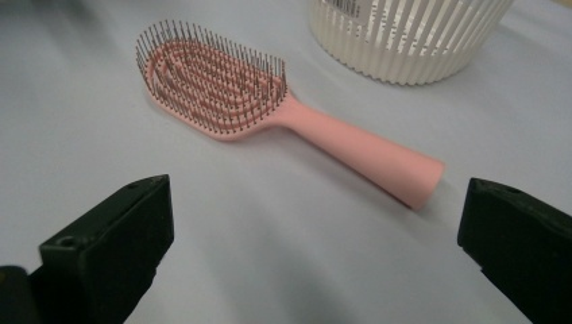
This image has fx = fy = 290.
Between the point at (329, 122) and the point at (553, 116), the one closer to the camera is the point at (329, 122).
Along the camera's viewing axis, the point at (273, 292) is 0.15 metres out.
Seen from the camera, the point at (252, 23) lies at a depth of 0.28 metres.
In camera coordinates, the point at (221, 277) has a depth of 0.16 metres.
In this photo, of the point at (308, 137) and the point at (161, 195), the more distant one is the point at (308, 137).
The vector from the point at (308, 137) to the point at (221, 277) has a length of 0.10 metres.
